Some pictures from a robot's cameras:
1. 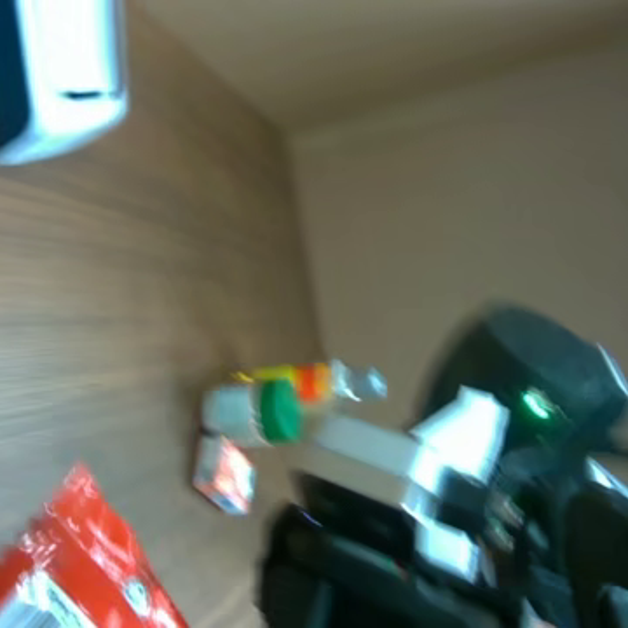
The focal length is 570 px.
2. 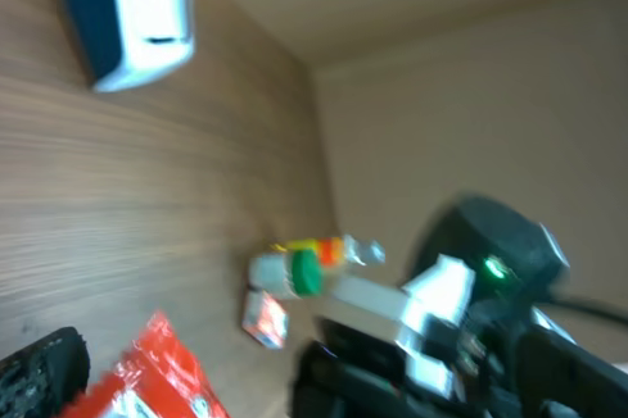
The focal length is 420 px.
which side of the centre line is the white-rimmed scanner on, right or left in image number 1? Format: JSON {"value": "left"}
